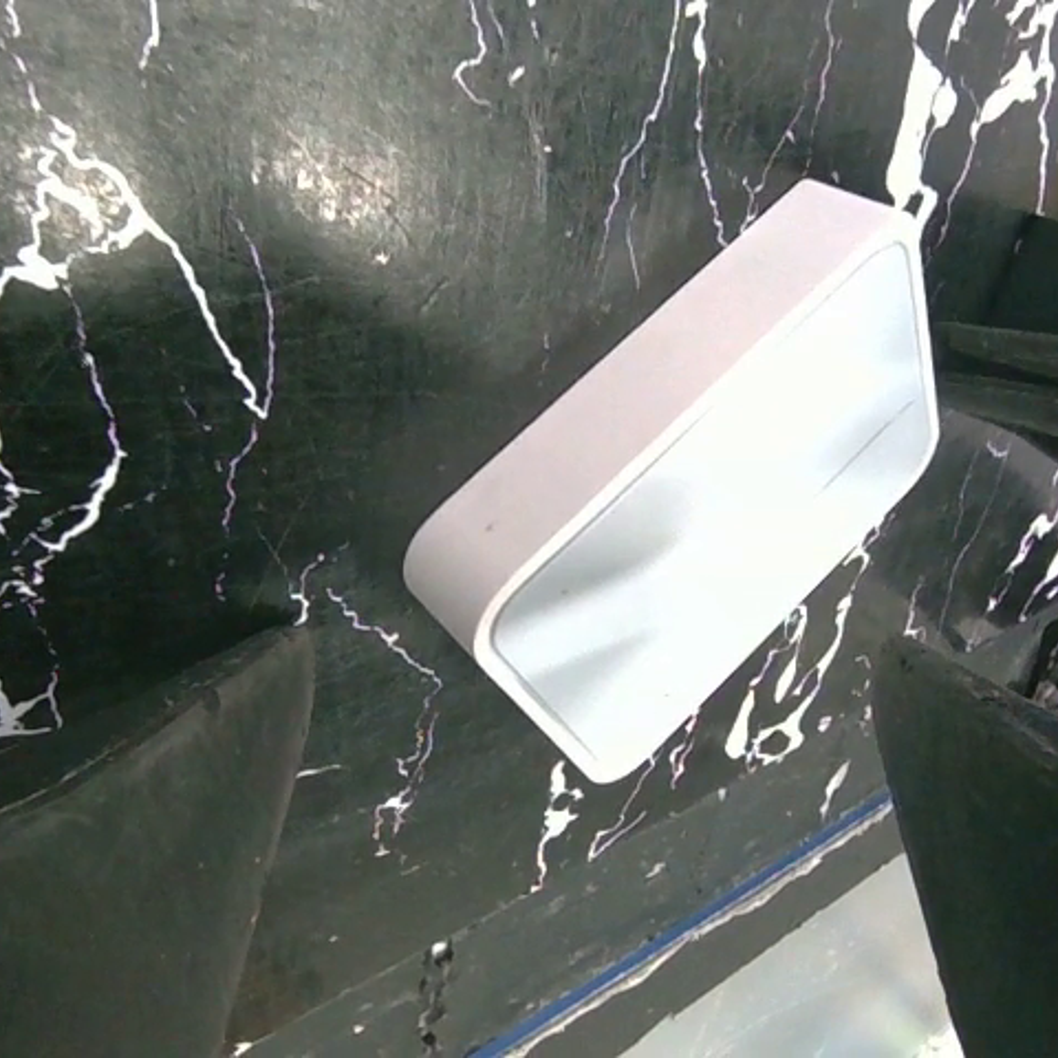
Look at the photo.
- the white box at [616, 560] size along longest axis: 10.1 centimeters
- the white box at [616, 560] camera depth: 15.3 centimeters
